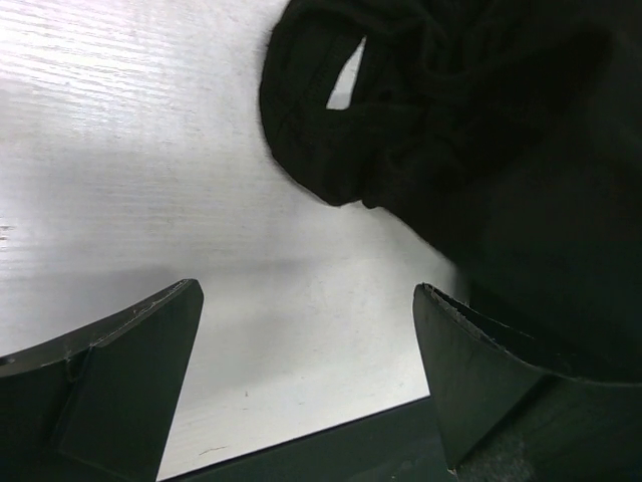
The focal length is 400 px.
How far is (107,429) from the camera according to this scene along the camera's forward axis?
86 millimetres

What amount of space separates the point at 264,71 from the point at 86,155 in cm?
8.3

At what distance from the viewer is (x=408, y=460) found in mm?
325

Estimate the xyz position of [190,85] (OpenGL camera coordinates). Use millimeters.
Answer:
(-56, 69, -169)

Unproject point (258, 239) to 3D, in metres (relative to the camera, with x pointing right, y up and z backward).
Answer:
(-0.031, 0.003, -0.204)

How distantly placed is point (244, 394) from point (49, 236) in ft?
0.422

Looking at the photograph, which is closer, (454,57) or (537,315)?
(537,315)

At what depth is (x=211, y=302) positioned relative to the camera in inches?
7.86

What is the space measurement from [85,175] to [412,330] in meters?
0.225

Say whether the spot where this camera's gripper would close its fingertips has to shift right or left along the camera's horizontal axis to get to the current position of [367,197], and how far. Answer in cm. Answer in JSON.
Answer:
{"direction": "right", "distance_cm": 3.1}

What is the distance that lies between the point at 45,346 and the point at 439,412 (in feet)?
0.343

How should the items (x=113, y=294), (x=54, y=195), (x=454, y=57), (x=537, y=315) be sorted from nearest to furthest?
(x=54, y=195), (x=113, y=294), (x=537, y=315), (x=454, y=57)

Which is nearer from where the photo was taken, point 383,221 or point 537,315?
point 537,315

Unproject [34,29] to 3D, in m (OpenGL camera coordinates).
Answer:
(-0.101, 0.077, -0.139)

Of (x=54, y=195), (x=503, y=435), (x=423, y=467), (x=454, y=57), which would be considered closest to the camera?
(x=503, y=435)

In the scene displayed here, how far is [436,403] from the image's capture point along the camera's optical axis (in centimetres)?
12.0

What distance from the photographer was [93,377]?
81mm

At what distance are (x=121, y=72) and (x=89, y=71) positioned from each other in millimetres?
11

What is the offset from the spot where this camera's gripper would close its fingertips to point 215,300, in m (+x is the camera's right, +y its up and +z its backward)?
(-0.048, -0.011, -0.051)

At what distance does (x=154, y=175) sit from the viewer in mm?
171

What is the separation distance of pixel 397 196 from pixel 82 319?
0.517ft

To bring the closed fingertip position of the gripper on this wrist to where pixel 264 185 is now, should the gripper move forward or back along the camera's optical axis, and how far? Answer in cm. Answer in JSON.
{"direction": "forward", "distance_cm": 4.9}

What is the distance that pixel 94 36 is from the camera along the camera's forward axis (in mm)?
148

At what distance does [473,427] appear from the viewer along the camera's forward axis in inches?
3.54

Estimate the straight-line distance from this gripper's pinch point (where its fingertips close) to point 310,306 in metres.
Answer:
0.085

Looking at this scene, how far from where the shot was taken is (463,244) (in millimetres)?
202
